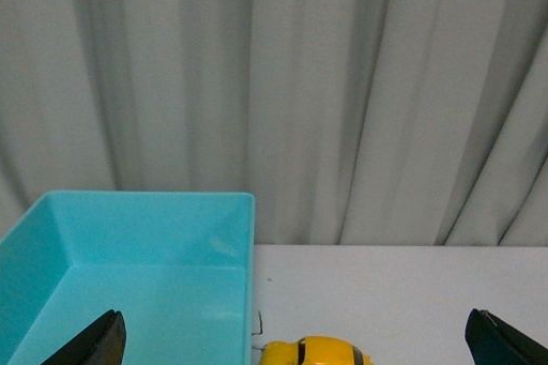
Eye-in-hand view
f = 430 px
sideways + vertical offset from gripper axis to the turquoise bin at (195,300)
left: 7.1 cm, down: 24.4 cm
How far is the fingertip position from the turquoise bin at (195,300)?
38.8 cm
